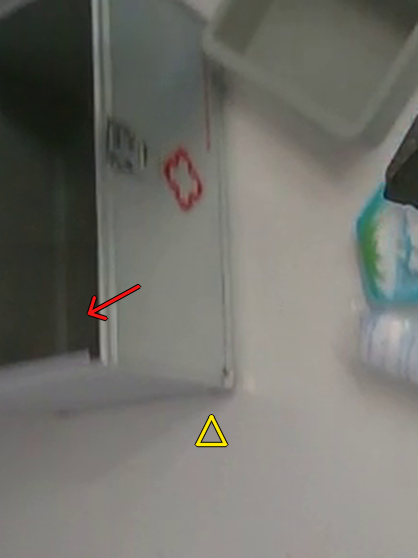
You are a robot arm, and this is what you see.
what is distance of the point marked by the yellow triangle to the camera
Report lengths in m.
approximately 0.537 m
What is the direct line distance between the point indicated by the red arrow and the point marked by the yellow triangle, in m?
approximately 0.141 m
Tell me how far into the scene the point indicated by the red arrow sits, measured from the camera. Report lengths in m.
approximately 0.621 m
